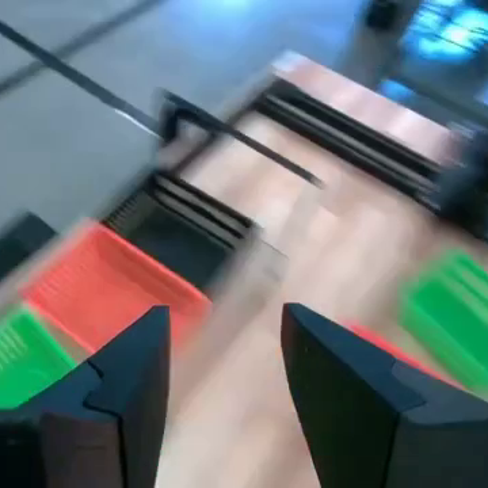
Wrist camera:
> Relative to the hand, does the orange basket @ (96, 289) fall on the left or right?
A: right
B: left
B
> Along the line the hand is pointing, how far ahead of the fingertips does the orange basket lie?
A: 17.4cm
B: 33.0cm
C: 9.1cm
B
